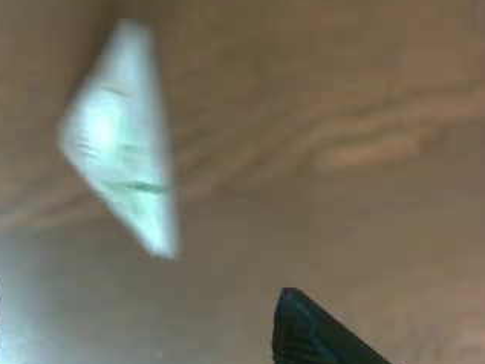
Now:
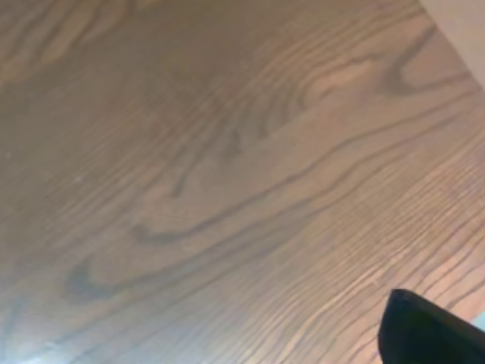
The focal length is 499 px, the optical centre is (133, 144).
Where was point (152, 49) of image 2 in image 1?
[306, 227]
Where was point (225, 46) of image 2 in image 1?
[388, 254]
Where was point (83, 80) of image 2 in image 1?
[213, 235]
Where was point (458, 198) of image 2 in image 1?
out of view
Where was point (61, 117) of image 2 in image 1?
[170, 271]
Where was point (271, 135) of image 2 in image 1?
out of view
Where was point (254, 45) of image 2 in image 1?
[419, 264]
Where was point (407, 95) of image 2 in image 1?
out of view
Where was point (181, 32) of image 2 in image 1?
[347, 219]
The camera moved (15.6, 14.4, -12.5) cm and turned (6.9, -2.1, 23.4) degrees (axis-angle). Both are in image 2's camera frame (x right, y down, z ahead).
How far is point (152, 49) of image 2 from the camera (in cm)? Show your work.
Same point in image 1: (306, 227)
Lens distortion: small
Corrected for the turn = (306, 227) rotated by (-6.9, 2.1, -23.4) degrees = (362, 207)
Disparity in x = 362 - 152 = 210 px
Pixels from centre = 362 - 133 = 229 px
Depth = (focal length * move right - pixels from centre * move ahead) / disparity = (499 * 15.6 - 229 * (-12.5)) / 210 = (7784.4 - (-2862.5)) / 210 = 10646.9 / 210 = 50.7 cm
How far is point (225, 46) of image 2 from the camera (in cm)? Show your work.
Same point in image 1: (388, 254)
Lens distortion: small
Corrected for the turn = (388, 254) rotated by (-6.9, 2.1, -23.4) degrees = (453, 199)
Disparity in x = 453 - 225 = 228 px
Pixels from centre = 453 - 133 = 320 px
Depth = (focal length * move right - pixels from centre * move ahead) / disparity = (499 * 15.6 - 320 * (-12.5)) / 228 = (7784.4 - (-4000)) / 228 = 11784.4 / 228 = 51.7 cm
